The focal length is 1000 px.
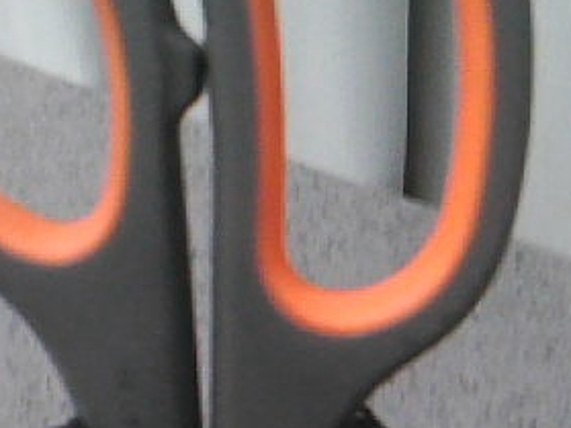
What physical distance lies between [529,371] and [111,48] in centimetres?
26.3

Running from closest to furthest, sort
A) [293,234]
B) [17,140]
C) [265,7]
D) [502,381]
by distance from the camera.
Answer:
[265,7], [502,381], [293,234], [17,140]

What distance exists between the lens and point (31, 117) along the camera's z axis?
473mm

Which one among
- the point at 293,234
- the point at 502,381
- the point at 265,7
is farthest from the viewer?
the point at 293,234

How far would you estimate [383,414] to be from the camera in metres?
0.32

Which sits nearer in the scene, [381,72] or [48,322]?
[48,322]

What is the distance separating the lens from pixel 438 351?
1.115 ft

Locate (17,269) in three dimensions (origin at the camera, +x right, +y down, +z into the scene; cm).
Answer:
(-2.6, 0.5, 9.7)

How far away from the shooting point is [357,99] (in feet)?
1.34

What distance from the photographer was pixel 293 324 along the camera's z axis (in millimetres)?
96

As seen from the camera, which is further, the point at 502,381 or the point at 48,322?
the point at 502,381

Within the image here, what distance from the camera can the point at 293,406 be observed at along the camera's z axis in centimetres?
9.8

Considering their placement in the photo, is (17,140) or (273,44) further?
(17,140)

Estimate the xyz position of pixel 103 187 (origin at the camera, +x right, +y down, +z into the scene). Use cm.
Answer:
(-7.8, -1.1, 42.3)

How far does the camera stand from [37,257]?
96 millimetres

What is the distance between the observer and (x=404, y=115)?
0.42 m

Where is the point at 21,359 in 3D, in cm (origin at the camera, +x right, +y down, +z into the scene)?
(-9.0, 5.0, 33.8)

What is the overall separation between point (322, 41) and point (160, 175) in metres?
0.31

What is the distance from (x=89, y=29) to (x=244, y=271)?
0.42 metres

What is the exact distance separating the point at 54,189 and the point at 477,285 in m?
0.35

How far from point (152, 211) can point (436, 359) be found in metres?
0.25

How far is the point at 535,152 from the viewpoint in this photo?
14.57 inches

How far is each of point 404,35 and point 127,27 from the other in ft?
1.03
